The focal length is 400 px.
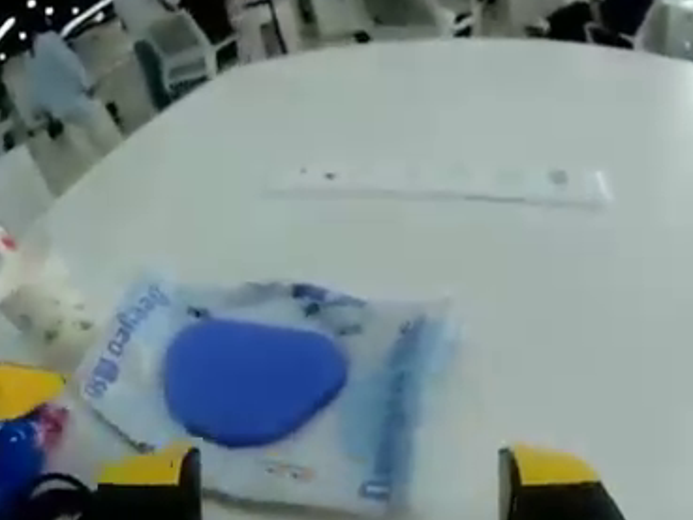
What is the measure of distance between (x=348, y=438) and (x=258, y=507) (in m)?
0.053

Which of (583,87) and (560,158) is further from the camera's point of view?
(583,87)

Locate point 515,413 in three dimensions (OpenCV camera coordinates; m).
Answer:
(0.077, 0.069, 0.160)

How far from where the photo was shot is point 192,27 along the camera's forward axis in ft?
6.944

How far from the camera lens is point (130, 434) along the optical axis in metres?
0.176

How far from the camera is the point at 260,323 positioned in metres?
0.225

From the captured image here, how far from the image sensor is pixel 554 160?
1.004 feet

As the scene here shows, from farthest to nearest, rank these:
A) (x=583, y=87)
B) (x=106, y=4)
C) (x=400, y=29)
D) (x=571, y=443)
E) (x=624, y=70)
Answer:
(x=106, y=4) > (x=400, y=29) > (x=624, y=70) > (x=583, y=87) > (x=571, y=443)

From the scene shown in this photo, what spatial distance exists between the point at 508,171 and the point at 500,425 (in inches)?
8.57

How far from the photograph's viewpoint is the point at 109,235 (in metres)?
0.376

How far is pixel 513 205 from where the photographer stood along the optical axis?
0.885 ft

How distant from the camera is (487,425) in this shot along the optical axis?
0.523 ft

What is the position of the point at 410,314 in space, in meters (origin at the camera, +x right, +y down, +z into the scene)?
(0.033, 0.028, 0.200)

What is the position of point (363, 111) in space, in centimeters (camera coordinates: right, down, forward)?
(2.1, -18.1, 46.2)

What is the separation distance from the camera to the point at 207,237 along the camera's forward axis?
1.054 feet

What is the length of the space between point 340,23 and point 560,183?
4834 millimetres

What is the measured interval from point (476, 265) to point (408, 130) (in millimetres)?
213

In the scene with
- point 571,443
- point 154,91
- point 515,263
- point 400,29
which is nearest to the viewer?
point 571,443

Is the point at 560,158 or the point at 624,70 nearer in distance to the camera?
the point at 560,158

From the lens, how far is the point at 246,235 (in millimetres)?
310

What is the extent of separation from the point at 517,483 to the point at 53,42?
3174mm

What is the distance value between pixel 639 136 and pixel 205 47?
256.2cm

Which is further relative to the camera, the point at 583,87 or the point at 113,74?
the point at 113,74
